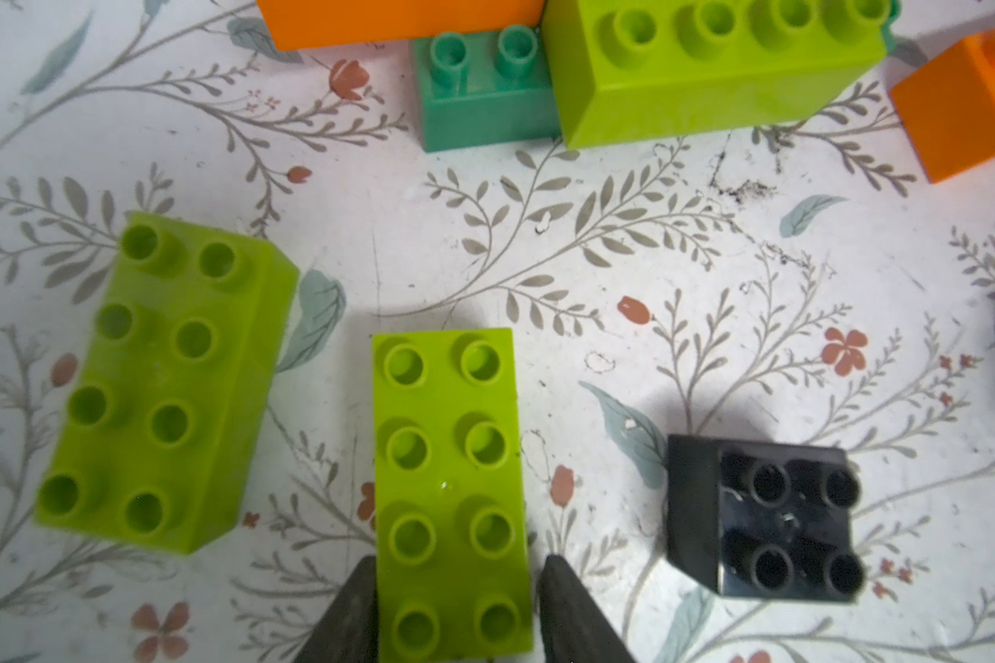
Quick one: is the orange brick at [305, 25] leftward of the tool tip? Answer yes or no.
yes

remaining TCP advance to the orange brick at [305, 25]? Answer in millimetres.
Looks like 52 mm.

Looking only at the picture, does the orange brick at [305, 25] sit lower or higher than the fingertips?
The orange brick at [305, 25] is higher in the picture.

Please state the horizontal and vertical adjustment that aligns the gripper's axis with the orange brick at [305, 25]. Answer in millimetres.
It's 38 mm left and 110 mm up.

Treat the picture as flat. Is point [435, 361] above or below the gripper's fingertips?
Point [435, 361] appears above the gripper's fingertips in the picture.

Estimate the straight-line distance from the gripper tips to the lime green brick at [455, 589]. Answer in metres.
Approximately 0.017 m.

